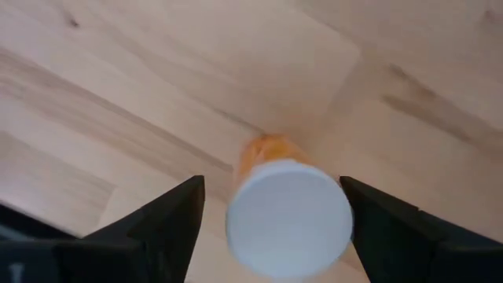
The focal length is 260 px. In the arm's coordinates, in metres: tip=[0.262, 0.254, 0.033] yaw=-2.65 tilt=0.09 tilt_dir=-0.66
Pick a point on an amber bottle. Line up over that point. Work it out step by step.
Amber bottle: pixel (287, 209)
Where the gripper would land: (275, 184)
Offset right in the image ≈ 0.004 m
Offset up in the image ≈ -0.003 m
Image right, in the arm's axes = (cos(yaw), sin(yaw)) = (cos(-2.65), sin(-2.65)) = (-0.882, -0.472)
Image up, in the arm's axes = (-sin(yaw), cos(yaw)) = (0.472, -0.882)
Move = offset right × image right + offset up × image up = 0.004 × (-0.882, -0.472) + (-0.003) × (0.472, -0.882) = (-0.005, 0.001) m
Goal = tip + move = (0.262, 0.254) + (-0.005, 0.001) = (0.257, 0.255) m
Length of the move = √((-0.005)² + 0.001²) = 0.005 m
Lined up before moving (within 0.02 m)? 0.005 < 0.02, so yes
